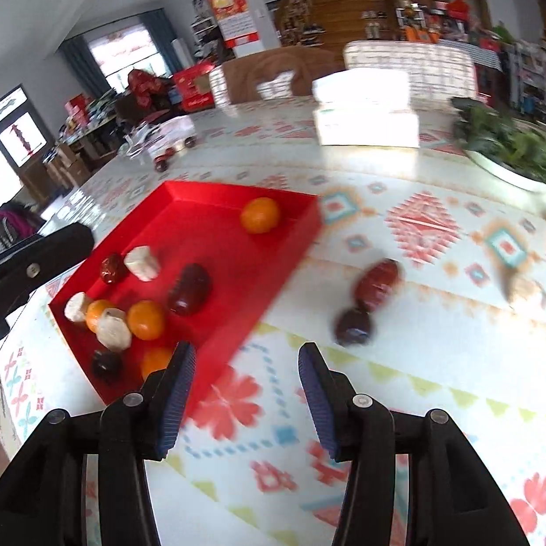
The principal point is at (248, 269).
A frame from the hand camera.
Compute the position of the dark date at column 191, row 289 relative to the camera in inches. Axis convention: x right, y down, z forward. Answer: [-1.7, 0.4, 8.5]
